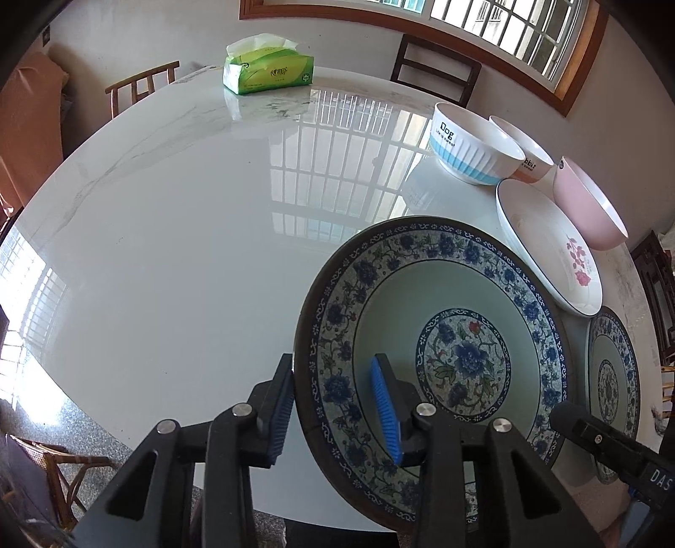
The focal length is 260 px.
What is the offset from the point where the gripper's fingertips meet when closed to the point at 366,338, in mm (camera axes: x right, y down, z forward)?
(18, -10, 2)

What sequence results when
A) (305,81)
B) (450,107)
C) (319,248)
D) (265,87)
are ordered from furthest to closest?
(305,81) > (265,87) > (450,107) > (319,248)

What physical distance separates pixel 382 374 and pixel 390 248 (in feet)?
0.256

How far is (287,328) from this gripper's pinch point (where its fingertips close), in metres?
0.028

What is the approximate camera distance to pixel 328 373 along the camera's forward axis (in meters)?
0.113

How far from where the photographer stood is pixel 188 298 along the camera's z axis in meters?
0.134

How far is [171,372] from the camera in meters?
0.113

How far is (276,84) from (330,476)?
0.455 m

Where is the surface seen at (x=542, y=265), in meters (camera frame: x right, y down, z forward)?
(0.210, -0.026, 0.196)

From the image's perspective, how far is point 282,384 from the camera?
0.093m

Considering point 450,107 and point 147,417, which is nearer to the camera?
point 147,417

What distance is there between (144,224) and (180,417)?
0.466ft

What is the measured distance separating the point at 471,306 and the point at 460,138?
15.5cm

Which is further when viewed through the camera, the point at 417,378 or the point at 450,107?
the point at 450,107

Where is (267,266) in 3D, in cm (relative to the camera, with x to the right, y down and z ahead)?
(-3.9, -1.5, 15.1)

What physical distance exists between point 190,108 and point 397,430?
16.74 inches

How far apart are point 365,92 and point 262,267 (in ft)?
1.301

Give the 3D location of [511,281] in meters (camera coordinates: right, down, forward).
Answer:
(0.129, -0.007, 0.154)

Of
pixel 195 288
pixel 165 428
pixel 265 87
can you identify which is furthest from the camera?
pixel 265 87

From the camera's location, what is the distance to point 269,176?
19.2cm

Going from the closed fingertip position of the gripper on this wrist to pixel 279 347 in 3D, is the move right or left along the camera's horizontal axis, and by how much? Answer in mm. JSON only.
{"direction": "left", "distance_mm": 27}

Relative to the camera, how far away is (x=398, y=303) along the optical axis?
0.475 ft

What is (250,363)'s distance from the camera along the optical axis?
4.83 inches

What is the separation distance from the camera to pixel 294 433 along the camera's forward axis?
110 mm

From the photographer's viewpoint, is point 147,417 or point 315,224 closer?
point 147,417

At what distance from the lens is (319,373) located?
0.110 m

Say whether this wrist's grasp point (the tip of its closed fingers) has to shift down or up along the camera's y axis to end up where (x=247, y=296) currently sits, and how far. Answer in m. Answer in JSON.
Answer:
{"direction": "up", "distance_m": 0.032}
